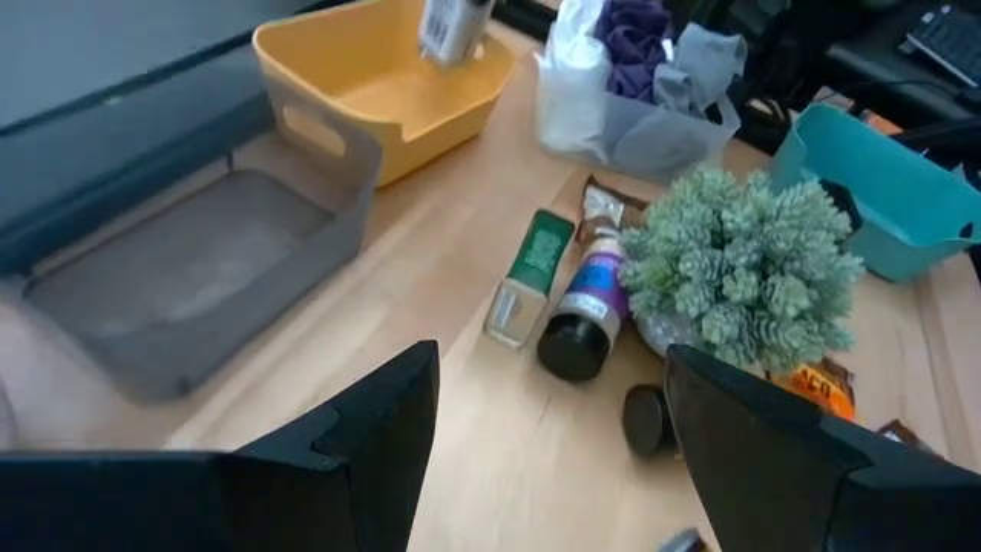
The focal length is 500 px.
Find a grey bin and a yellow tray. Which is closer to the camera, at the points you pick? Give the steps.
Grey bin: pixel (164, 298), depth ≈ 30.8 cm
Yellow tray: pixel (339, 52), depth ≈ 45.2 cm
Depths: 30.8 < 45.2
Answer: grey bin
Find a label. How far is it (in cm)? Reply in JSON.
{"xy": [598, 276], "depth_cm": 35.1}
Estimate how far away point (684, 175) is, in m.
0.520
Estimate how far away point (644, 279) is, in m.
0.308
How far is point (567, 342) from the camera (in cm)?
31.9
